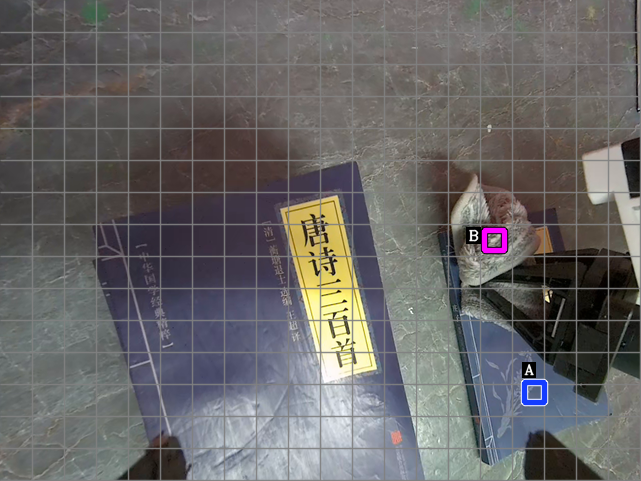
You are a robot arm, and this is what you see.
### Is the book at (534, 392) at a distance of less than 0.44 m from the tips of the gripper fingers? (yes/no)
Yes

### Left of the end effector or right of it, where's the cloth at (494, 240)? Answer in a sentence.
I'm going with right.

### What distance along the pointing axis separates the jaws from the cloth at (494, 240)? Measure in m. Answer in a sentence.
That'd be 0.163 m.

